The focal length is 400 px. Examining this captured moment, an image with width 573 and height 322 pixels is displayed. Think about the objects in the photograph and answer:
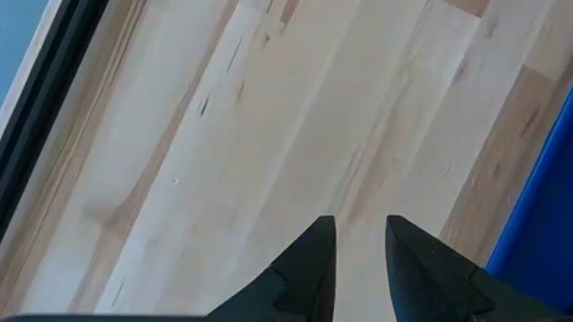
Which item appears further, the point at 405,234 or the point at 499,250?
the point at 499,250

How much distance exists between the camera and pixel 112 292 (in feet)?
1.139

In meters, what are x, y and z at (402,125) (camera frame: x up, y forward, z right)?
(0.028, 0.310, 0.093)

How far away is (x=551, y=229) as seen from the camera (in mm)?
287

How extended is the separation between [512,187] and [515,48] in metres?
0.109

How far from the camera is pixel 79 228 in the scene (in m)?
0.351

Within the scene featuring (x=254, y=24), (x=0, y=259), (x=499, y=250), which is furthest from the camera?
(x=0, y=259)

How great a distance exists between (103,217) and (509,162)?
0.332 metres

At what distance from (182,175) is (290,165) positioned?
89mm

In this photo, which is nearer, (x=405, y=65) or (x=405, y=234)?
(x=405, y=234)

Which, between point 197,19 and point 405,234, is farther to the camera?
point 197,19

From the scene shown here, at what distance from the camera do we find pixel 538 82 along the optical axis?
0.964 feet

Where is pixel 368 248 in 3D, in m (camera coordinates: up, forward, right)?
(-0.070, 0.315, 0.066)

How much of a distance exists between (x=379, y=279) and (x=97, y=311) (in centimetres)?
23.7

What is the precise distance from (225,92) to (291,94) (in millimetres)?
53

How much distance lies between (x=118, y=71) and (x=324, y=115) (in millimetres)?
174

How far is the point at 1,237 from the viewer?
14.13 inches

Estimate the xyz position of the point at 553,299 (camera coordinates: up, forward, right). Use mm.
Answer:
(-107, 286, 207)

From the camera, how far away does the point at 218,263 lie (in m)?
0.333

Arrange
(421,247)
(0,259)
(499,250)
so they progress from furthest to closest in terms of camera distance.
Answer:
(0,259)
(499,250)
(421,247)

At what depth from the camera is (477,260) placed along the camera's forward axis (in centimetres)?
30.2

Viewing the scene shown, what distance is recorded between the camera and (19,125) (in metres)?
0.339

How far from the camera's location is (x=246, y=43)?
0.328 m
